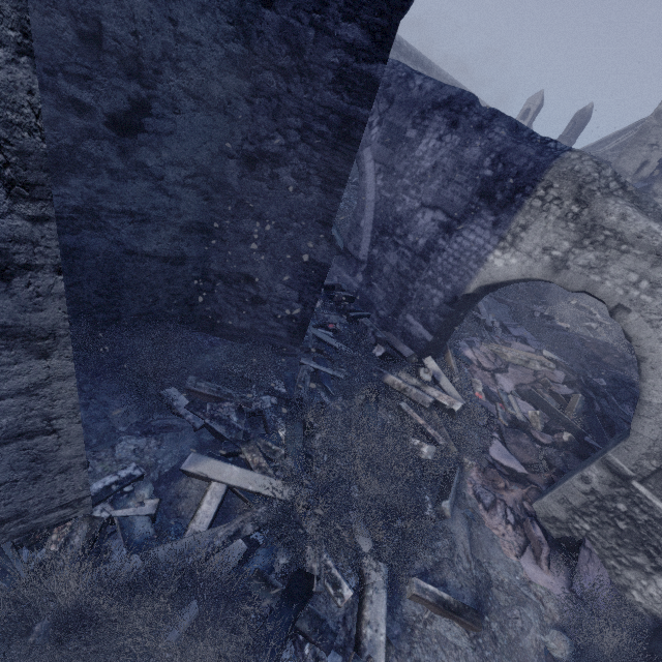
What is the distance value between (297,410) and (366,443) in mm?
1076

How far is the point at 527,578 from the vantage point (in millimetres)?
4176

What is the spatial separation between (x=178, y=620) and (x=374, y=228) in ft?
21.8

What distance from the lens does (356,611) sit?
128 inches

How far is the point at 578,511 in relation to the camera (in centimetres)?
449

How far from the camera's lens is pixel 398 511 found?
4062 millimetres

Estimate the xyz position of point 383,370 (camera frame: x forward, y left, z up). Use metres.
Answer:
(5.96, -0.94, -0.72)

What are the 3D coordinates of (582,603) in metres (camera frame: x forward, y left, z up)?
(3.86, -2.94, -3.18)

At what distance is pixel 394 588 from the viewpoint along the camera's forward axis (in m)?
3.48

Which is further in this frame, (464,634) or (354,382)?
(354,382)

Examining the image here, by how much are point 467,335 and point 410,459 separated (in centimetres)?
539

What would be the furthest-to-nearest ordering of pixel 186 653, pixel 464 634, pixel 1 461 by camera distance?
pixel 464 634, pixel 186 653, pixel 1 461

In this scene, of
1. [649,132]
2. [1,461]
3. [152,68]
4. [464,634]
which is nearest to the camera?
[1,461]

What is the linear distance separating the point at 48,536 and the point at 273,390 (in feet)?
9.02

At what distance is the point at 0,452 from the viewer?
2.06 metres

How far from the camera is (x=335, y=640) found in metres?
2.99

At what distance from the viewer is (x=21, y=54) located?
1.12 metres

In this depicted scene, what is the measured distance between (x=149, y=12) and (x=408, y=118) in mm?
4652

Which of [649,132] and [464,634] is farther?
[649,132]

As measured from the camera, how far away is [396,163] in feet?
21.2

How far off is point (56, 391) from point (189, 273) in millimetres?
3054

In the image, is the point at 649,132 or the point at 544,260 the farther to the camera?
the point at 649,132

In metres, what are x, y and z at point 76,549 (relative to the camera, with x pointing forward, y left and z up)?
(2.71, 2.09, -1.79)
